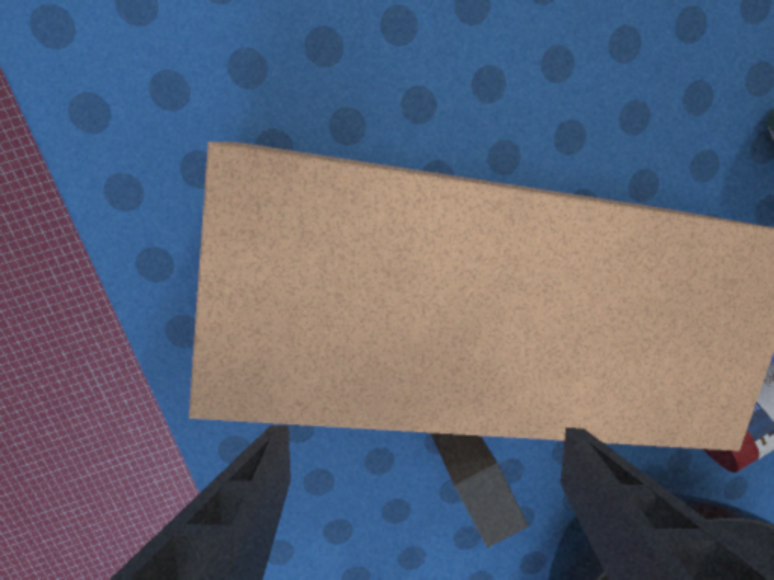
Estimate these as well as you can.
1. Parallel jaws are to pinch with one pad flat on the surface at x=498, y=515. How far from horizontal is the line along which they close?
Approximately 90°
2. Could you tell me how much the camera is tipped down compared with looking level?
Approximately 72°
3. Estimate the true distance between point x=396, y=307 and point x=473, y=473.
Approximately 93 mm
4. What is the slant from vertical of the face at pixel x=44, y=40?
Approximately 90°
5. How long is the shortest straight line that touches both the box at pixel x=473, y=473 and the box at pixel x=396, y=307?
Approximately 17 mm
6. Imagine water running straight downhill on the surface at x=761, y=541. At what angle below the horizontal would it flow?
Approximately 66°
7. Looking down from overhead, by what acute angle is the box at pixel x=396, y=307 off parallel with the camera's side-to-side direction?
Approximately 9°
